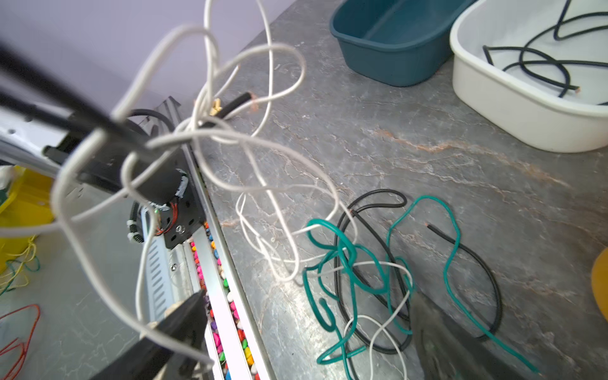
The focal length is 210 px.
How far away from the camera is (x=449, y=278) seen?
0.182 metres

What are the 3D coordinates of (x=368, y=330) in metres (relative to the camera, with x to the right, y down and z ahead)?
(0.054, 0.123, 0.188)

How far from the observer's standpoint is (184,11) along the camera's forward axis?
1.567 ft

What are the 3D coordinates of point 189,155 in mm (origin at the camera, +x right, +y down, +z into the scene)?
(-226, -48, 408)

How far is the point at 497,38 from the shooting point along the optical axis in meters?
0.240

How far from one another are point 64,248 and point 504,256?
0.719 metres

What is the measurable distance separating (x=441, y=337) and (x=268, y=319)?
19.7 centimetres

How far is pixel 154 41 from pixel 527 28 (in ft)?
2.163

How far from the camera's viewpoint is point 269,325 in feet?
0.733

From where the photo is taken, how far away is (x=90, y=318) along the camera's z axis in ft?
1.069

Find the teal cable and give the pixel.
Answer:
(445,273)

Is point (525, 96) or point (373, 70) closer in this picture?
point (525, 96)

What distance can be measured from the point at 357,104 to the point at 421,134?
10.0cm

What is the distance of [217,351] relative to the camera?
0.777ft

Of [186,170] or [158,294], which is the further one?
[186,170]

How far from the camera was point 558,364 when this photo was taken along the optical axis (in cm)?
14.1

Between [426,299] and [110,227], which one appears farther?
[110,227]

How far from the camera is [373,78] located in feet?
0.999
